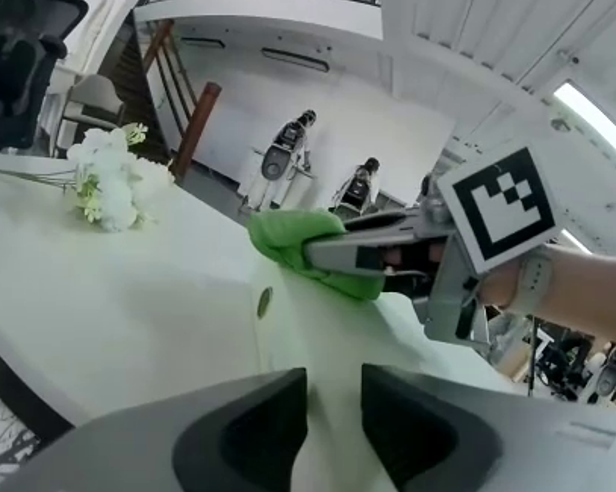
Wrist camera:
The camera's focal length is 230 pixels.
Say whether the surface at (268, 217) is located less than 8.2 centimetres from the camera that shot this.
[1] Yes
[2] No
[2]
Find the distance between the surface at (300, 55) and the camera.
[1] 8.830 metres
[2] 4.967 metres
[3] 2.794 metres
[3]
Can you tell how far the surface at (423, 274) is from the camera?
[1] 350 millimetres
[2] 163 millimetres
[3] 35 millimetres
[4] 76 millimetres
[2]
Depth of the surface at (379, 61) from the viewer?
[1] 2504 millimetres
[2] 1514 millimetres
[1]
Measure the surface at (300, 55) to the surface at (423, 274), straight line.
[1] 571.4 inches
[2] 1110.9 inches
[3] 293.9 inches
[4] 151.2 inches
[4]
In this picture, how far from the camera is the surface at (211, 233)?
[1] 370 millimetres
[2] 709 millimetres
[1]
